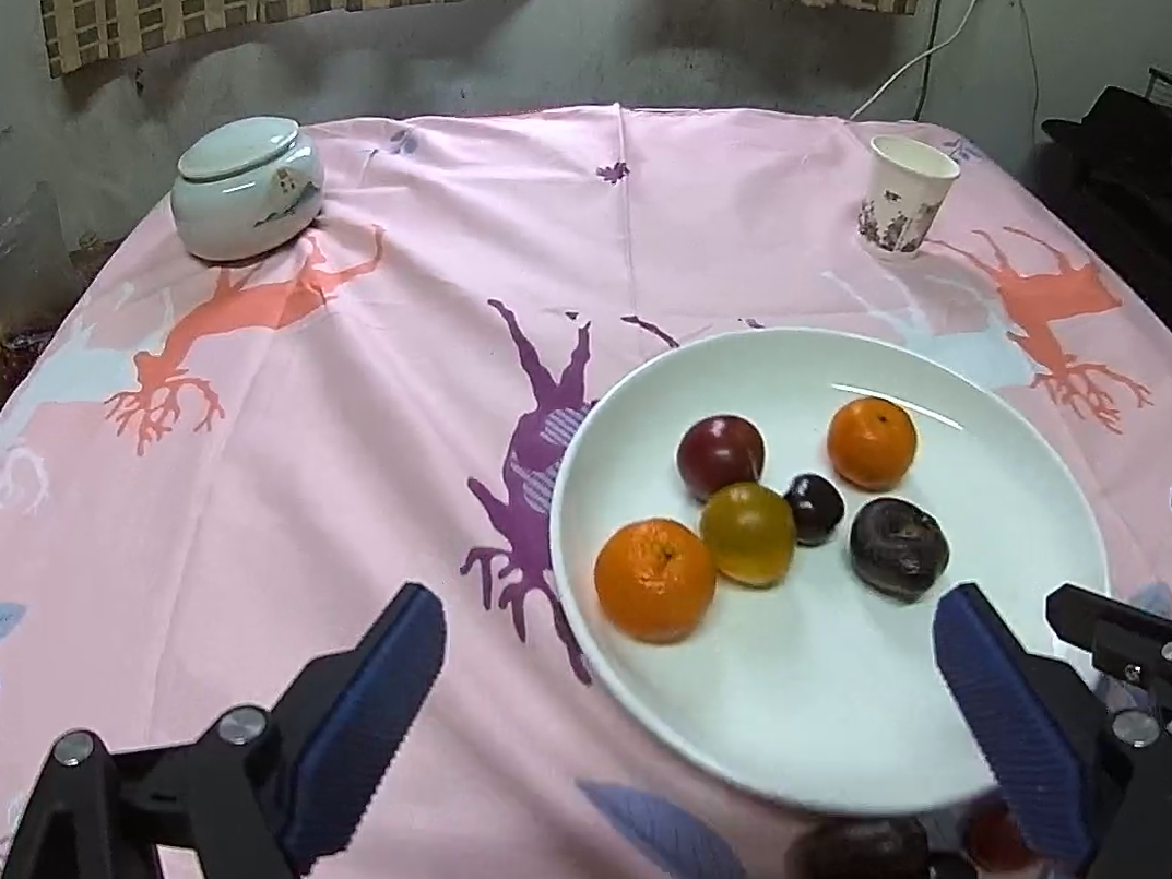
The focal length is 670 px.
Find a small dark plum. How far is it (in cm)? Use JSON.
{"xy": [812, 507], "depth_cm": 28.9}
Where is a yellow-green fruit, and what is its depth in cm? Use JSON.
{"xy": [746, 534], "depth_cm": 26.3}
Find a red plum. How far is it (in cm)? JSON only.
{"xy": [719, 458], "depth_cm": 28.8}
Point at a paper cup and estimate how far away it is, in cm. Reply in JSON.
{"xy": [907, 197], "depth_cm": 46.0}
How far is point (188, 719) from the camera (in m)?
0.199
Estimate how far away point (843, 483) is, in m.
0.326
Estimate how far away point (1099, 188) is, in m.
1.081
